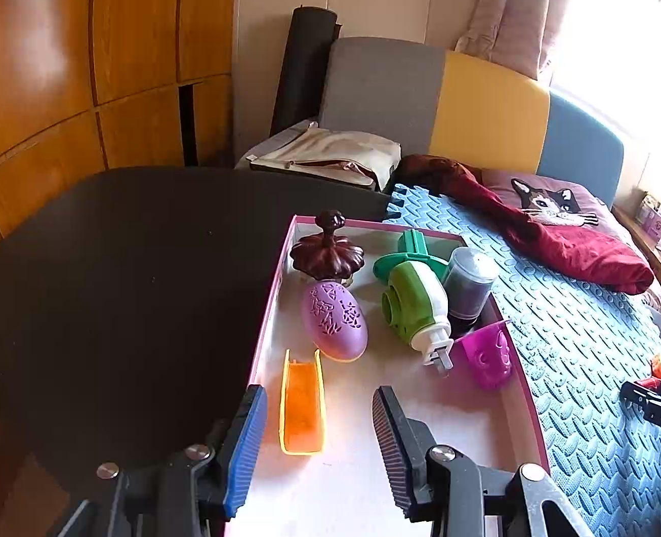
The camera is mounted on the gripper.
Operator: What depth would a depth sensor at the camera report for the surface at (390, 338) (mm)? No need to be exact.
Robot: The surface at (390, 338) sits about 239 mm away.
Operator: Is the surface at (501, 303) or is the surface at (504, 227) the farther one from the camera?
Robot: Looks like the surface at (504, 227).
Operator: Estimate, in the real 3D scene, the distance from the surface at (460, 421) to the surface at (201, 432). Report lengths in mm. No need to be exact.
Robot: Approximately 181 mm.
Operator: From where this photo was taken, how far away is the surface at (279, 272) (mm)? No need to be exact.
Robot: Depth: 251 mm.
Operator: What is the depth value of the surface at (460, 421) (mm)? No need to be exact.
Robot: The camera is 184 mm from the surface at (460, 421).
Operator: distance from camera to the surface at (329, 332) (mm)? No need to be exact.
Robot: The camera is 207 mm from the surface at (329, 332).
